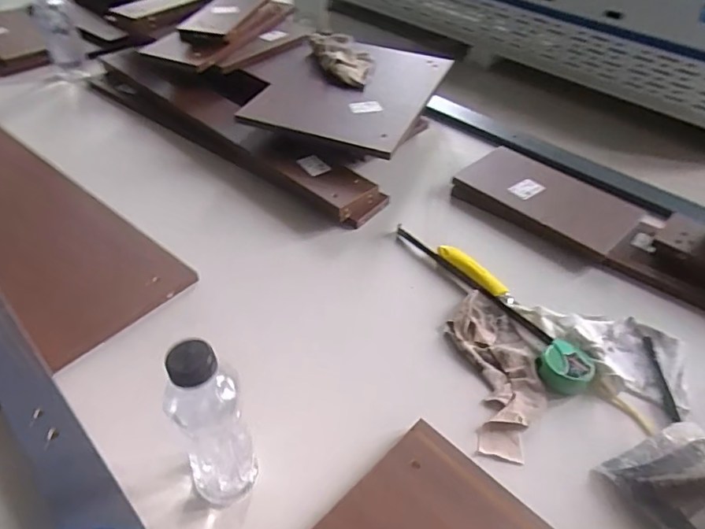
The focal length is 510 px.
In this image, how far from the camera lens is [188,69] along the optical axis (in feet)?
3.803

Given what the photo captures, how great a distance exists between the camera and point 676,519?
529 mm

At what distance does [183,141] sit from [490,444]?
89.4 centimetres

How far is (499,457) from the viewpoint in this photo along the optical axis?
0.599 metres

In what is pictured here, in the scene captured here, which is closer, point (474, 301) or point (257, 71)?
point (474, 301)

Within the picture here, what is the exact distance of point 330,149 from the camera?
95.1 cm

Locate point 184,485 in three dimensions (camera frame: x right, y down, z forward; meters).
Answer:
(-0.187, 0.246, 0.563)

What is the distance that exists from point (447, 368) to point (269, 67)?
0.830 meters

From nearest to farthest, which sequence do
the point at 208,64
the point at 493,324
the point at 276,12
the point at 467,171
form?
the point at 493,324 → the point at 467,171 → the point at 208,64 → the point at 276,12

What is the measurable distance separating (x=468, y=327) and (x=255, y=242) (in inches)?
15.68

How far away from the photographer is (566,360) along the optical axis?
0.666 metres

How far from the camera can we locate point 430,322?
747 mm

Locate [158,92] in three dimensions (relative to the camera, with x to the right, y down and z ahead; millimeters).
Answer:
(-451, -401, 1177)

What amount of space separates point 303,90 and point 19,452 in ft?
2.673

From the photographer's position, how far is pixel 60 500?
51.6 centimetres

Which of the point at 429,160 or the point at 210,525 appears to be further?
the point at 429,160

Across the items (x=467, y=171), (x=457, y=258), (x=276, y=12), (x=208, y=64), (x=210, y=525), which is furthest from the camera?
(x=276, y=12)

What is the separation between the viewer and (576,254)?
86.6 cm

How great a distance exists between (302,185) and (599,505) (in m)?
0.650

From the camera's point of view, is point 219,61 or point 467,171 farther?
point 219,61

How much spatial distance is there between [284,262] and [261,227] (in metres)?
0.109

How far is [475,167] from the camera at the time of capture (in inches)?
40.30

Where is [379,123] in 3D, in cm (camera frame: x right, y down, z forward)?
(5.3, -27.7, 99.7)
